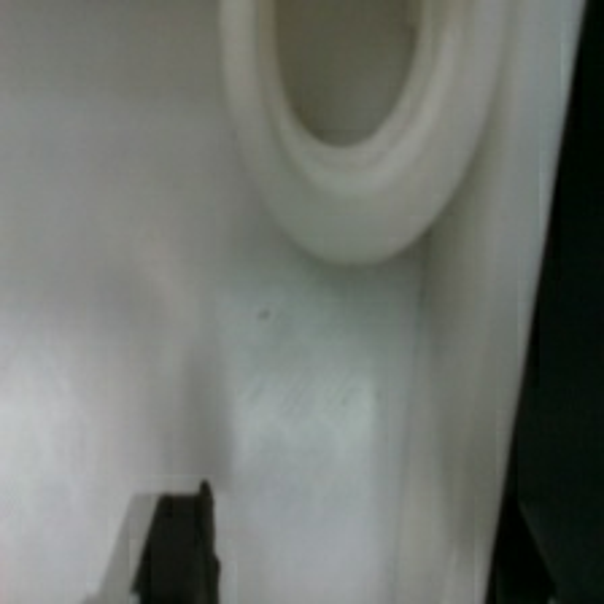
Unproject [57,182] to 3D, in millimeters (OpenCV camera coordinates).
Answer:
(-51, -13, 88)

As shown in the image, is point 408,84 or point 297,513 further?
point 297,513

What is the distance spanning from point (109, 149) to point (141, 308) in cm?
2.0

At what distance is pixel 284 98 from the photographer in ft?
0.28

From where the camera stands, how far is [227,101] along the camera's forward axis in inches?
3.24

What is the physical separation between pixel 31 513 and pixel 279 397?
0.06 m

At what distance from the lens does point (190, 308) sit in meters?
0.10

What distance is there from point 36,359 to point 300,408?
2.35 inches

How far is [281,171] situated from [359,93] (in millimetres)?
19

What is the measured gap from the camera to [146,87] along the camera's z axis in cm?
8.5

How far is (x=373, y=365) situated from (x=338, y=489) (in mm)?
20

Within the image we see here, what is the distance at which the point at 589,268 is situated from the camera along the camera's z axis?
8.7 cm

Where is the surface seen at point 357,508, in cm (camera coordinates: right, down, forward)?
(1.3, 3.0, 10.6)

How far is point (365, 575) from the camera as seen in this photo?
11.0 centimetres

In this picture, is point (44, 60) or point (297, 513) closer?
point (44, 60)

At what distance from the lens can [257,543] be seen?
107 mm

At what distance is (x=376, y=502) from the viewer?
0.11 m

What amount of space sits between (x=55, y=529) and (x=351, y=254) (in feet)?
0.27

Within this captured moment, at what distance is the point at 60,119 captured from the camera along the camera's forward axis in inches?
3.39

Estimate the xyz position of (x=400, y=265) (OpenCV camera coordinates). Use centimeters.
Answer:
(2.0, -0.4, 9.3)
